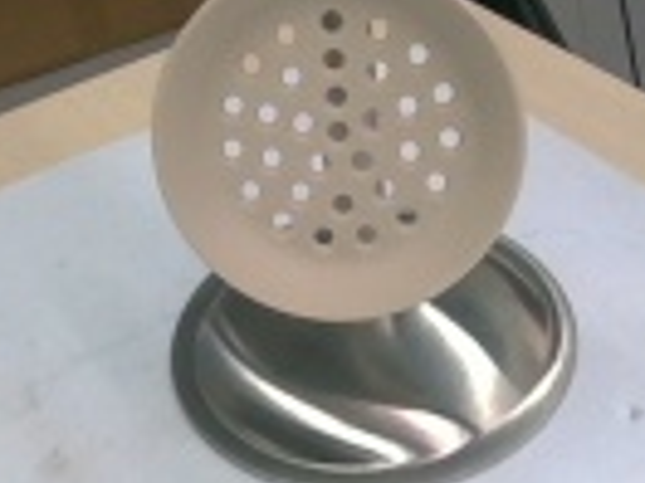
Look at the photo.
nearer of point <510, 114> and point <7, 422>: point <510, 114>
nearer of point <388, 168> and point <21, 261>: point <388, 168>
nearer of point <124, 217> and point <491, 212>: point <491, 212>
point <310, 119> z distance from camera: 31.5 cm
